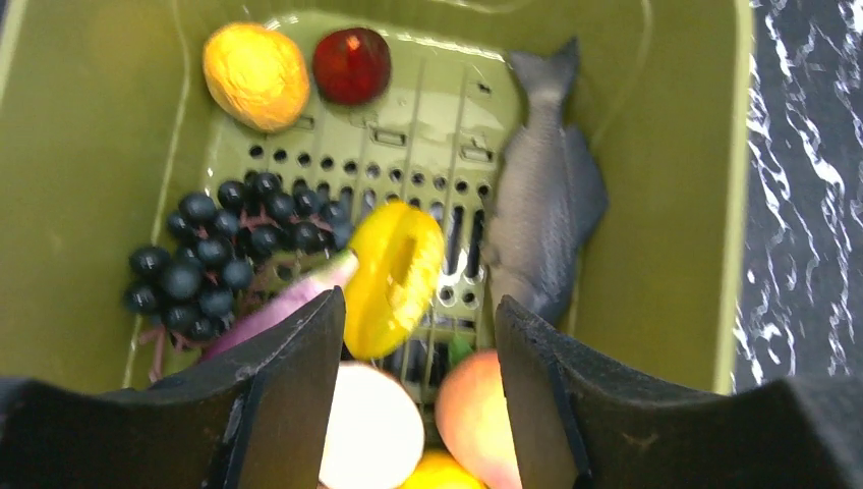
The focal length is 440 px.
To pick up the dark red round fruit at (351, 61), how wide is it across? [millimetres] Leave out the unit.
48

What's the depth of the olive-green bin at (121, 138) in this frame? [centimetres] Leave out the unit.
20.3

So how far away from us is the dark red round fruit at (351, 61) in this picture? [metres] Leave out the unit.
0.256

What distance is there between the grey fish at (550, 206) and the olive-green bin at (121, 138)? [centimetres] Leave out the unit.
23.1

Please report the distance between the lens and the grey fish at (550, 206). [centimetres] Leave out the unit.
27.3

